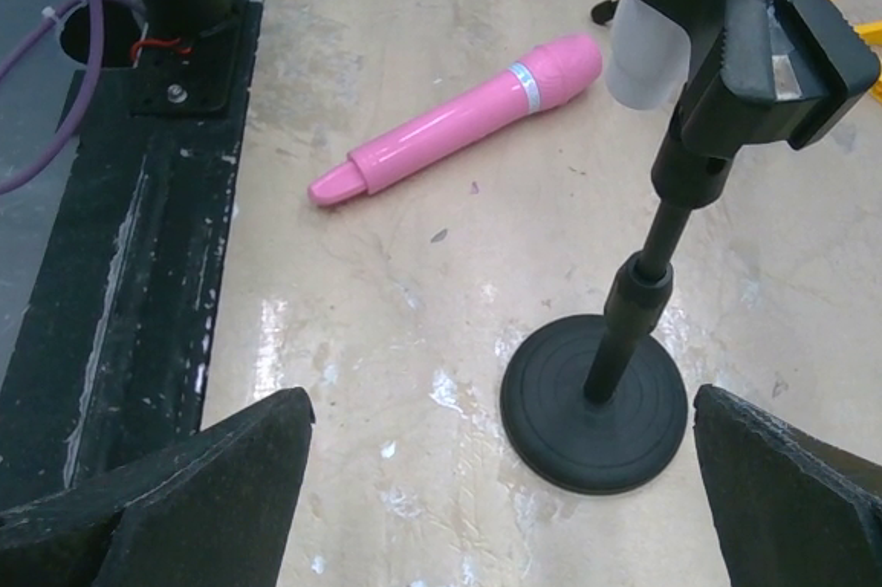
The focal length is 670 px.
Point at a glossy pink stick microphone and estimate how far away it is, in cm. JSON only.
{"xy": [558, 68], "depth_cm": 47.5}
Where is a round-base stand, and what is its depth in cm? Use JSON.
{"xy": [599, 450], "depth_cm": 37.0}
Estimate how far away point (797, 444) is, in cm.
10.4
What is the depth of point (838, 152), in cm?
50.3
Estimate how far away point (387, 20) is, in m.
0.549
